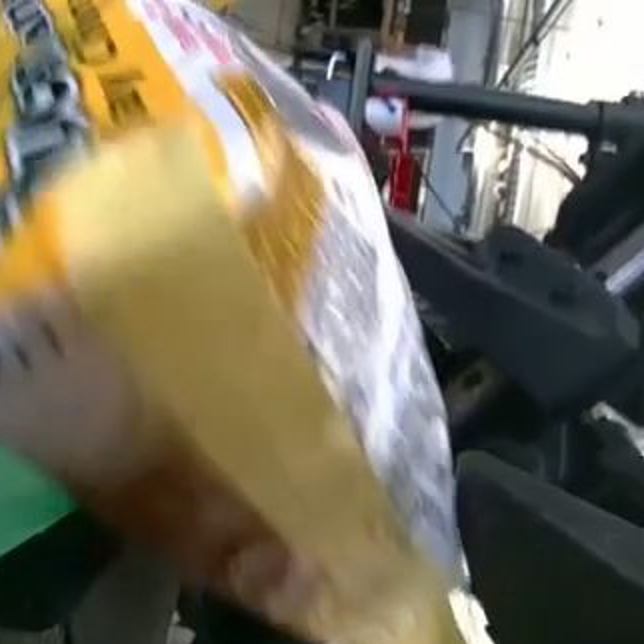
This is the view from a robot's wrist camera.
how much sideways and how much vertical for the gripper to target the yellow Maruchan noodle packet at <173, 347>
Say it as you would aloud.

Left by two centimetres and up by four centimetres.

How far away does the yellow Maruchan noodle packet at <173, 347> sit from the point where this was shot? Say it as you would aloud.

Six centimetres.

